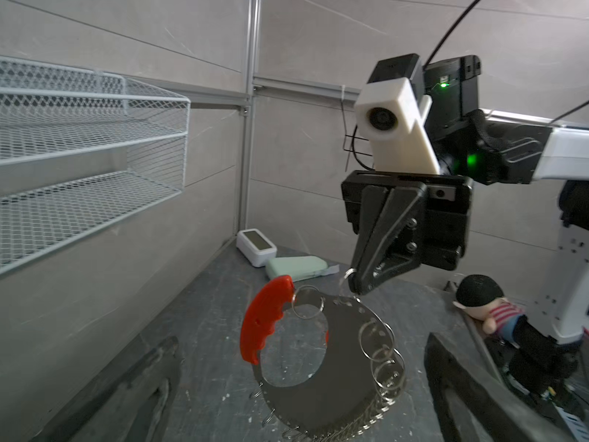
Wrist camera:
Question: Report the point-to-point distance between the surface at (31, 415) and the surface at (450, 78). [cm]
Answer: 62

Question: Tell me how far into the scene the surface at (416, 323) sits, measured from the camera. [cm]
Answer: 61

Question: What is the depth value of the surface at (450, 78) (cm)?
Answer: 20

Question: If you measured straight from the surface at (9, 429) to the surface at (497, 346) with a ruler, what would you get (cm)?
Answer: 87

Question: what is distance between the surface at (237, 154) and the surface at (416, 323)
[cm]
Answer: 67

Question: What distance separates the surface at (34, 413) from the camera (cm)?
Answer: 36

Question: For this image, determine the depth of the surface at (31, 415). [cm]
Answer: 36

Question: Could you estimate how far the surface at (9, 429) is from the camera (cm)?
Answer: 34

